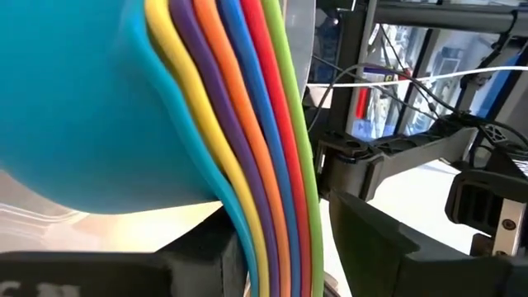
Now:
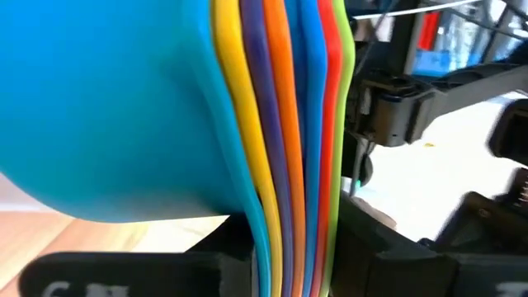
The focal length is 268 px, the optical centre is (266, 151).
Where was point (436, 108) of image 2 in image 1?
[384, 171]
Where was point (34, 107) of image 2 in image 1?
out of view
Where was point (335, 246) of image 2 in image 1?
on the gripper
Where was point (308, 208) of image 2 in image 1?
moved
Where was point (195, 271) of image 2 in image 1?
on the gripper
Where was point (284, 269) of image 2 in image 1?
moved
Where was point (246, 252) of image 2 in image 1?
on the gripper
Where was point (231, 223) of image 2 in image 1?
on the gripper
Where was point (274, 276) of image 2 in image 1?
moved
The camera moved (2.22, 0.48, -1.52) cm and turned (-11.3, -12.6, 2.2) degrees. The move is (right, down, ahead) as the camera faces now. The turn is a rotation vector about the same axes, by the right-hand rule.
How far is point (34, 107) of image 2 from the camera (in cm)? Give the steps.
Same point in image 1: out of view, so can't triangulate
Estimated depth ≈ 7.3 cm
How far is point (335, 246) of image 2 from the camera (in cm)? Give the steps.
Same point in image 1: it moves with the camera, so can't triangulate
Estimated depth ≈ 8.0 cm
